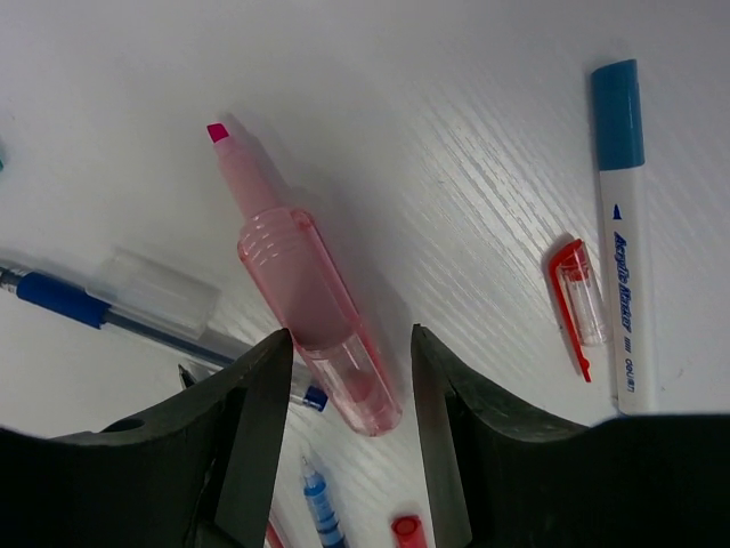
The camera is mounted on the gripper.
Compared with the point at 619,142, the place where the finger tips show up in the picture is lower.
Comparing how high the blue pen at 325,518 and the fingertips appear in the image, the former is lower.
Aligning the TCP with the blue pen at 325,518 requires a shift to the left.
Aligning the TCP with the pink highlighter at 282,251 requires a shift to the left.
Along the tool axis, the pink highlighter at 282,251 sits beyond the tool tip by 0.7 in.
